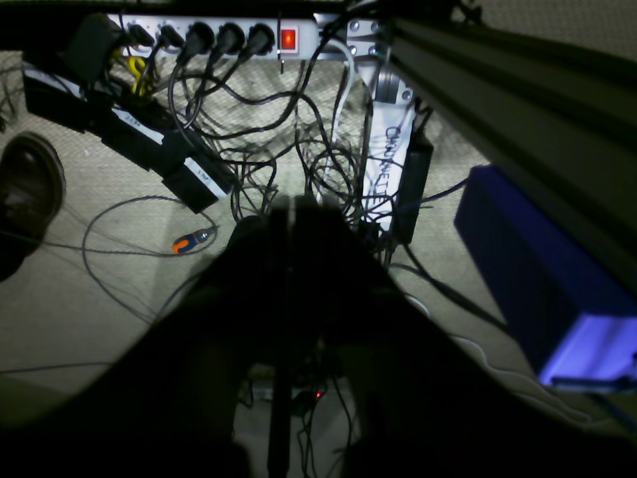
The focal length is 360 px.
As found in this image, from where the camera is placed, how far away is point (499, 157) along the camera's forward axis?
0.217 m

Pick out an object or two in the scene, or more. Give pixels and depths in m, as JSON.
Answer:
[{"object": "small screwdriver", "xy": [192, 240], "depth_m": 0.753}, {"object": "dark frame beam", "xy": [537, 112], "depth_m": 0.189}, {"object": "blue box", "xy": [551, 279], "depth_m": 0.146}, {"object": "power strip", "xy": [308, 39], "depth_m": 0.502}]

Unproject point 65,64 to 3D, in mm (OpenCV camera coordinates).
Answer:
(-364, -252, 504)

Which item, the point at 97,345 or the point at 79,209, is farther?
the point at 97,345

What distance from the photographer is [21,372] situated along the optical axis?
39.67 inches

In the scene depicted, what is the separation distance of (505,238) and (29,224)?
33.10 inches

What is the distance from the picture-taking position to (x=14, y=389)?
105.5 cm

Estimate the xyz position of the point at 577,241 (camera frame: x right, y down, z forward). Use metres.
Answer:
(0.112, 0.001, 0.159)

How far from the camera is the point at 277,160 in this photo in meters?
0.660

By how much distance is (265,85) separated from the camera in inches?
23.69

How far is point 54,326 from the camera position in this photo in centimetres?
89.7

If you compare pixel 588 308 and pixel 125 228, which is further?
pixel 125 228

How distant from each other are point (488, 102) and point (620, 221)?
12.1 cm

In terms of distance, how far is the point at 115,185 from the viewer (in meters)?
0.698

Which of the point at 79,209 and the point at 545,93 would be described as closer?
the point at 545,93

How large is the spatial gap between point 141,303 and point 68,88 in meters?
0.510

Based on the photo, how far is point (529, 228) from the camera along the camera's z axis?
6.73 inches

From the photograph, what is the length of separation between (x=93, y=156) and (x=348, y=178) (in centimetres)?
48.0
